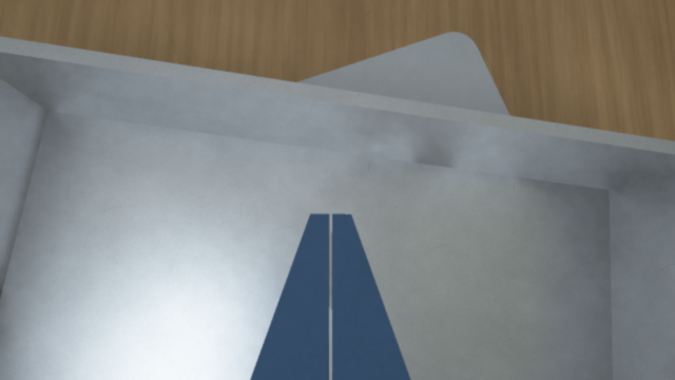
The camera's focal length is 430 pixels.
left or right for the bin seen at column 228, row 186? Left
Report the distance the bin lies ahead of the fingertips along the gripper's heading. Approx. 2.8 in
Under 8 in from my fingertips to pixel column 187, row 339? Yes
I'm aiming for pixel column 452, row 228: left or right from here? Right
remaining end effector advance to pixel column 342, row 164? Approx. 3.3 in
